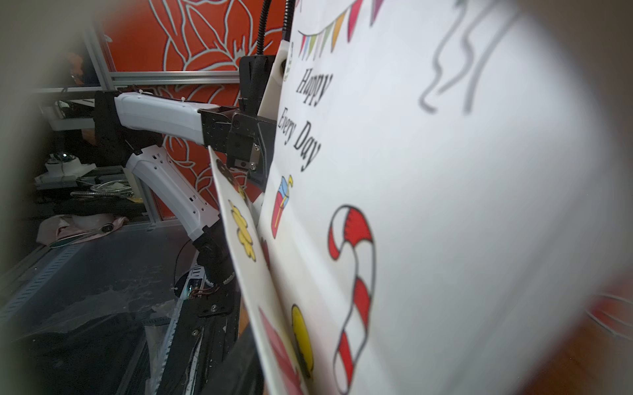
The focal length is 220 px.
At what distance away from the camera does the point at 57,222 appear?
68.0 cm

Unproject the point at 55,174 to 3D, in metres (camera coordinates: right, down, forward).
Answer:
(-1.123, -0.075, 0.976)

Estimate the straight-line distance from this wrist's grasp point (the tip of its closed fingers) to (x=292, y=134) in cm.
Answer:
8.5

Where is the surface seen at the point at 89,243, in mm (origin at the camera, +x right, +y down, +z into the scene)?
(-654, 142, 657)

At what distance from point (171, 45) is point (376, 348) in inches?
30.42

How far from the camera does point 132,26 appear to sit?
1.837 feet

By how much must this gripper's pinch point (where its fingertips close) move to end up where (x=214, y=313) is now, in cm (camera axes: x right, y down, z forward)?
(-20.0, 18.6, 36.8)

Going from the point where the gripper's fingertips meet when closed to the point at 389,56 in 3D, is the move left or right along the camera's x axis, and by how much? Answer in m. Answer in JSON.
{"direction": "right", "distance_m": 0.020}

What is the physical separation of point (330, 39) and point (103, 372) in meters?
0.575

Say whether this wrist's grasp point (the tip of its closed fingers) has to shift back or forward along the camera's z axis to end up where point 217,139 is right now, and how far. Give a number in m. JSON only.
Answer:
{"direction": "forward", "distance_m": 0.259}

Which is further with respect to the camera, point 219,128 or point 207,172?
point 207,172

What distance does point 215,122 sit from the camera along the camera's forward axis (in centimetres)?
34.9

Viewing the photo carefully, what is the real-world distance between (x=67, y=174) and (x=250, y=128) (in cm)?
124.9

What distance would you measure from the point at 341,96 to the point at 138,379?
0.525 m

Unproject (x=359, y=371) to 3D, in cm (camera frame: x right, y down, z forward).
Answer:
(1.4, 4.7, 6.2)

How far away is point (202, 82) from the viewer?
62.2 centimetres

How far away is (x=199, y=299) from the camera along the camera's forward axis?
49.1cm

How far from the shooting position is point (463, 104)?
0.044 meters

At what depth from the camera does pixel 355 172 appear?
6.6 centimetres

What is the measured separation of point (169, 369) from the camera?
380 millimetres

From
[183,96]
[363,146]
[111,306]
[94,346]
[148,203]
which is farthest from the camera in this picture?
[148,203]

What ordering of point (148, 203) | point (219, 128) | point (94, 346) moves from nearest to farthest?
point (219, 128) < point (94, 346) < point (148, 203)

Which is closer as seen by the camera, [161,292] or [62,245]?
[161,292]

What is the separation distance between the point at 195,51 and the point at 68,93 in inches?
15.45

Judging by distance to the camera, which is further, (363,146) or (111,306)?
(111,306)

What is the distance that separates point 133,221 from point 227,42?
0.623 metres

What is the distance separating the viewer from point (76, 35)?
0.600 meters
